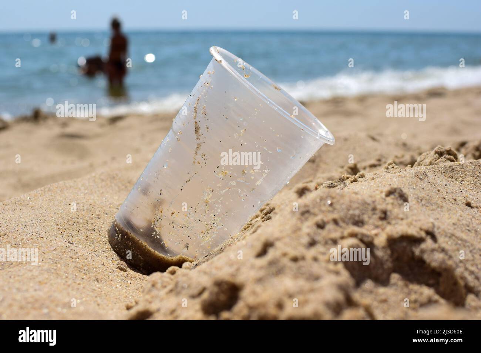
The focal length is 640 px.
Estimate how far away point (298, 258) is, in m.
0.237
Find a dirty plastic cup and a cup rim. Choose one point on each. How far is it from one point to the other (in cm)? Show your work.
Dirty plastic cup: at (214, 165), depth ≈ 28.8 cm
Cup rim: at (270, 102), depth ≈ 27.6 cm
Difference in the image plane ≈ 3.7 cm
Depth difference = 28.8 − 27.6 = 1.2 cm
Total distance = √(difference in the image plane² + depth difference²) = √(3.7² + 1.2²) = 3.9 cm
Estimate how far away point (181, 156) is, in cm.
29.3
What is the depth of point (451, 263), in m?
0.250
